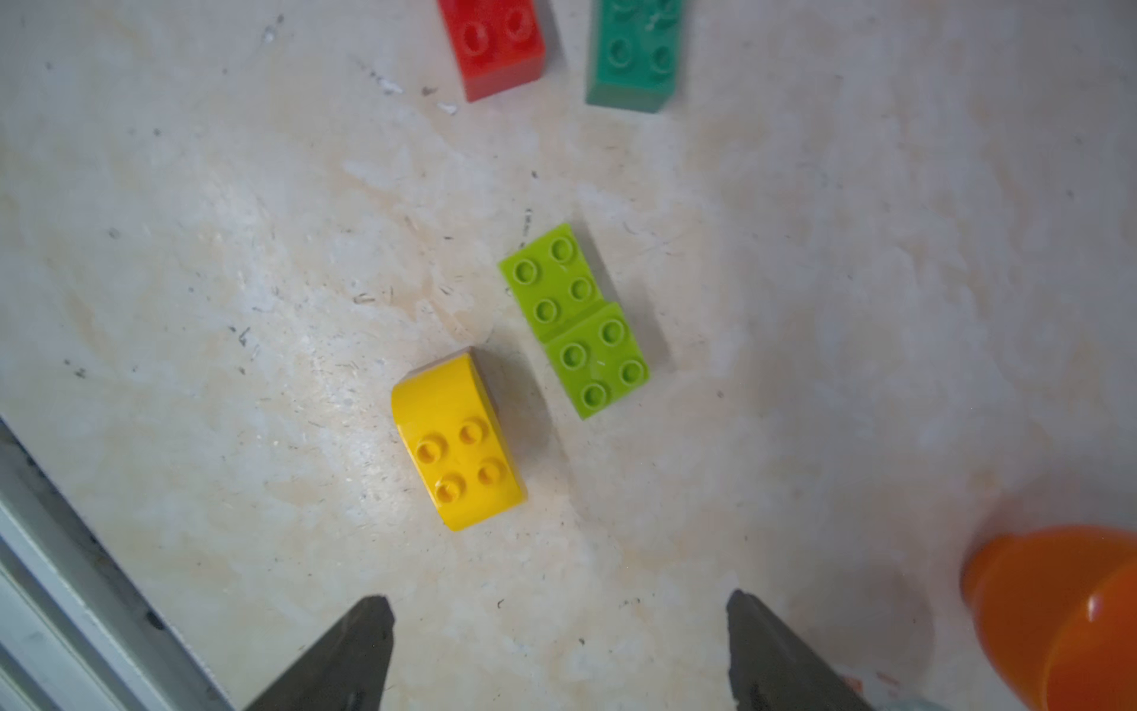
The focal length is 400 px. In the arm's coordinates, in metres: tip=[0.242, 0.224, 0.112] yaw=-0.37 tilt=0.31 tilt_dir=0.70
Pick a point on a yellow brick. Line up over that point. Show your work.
Yellow brick: pixel (447, 425)
Going straight down, the gripper lands at: (533, 447)
Offset right in the picture ≈ -0.034 m
Offset up in the picture ≈ 0.022 m
Picture right, in the arm's axes = (cos(yaw), sin(yaw)) = (cos(-0.37), sin(-0.37)) = (0.932, -0.362)
Picture up, in the arm's axes = (-sin(yaw), cos(yaw)) = (0.362, 0.932)
Move = offset right × picture right + offset up × picture up = -0.034 × (0.932, -0.362) + 0.022 × (0.362, 0.932) = (-0.024, 0.033) m
Goal = tip + move = (0.242, 0.224) + (-0.024, 0.033) = (0.218, 0.257) m
Distance to move = √((-0.024)² + 0.033²) = 0.041 m
Already lined up (within 0.02 m)? 0.041 ≥ 0.02, so no
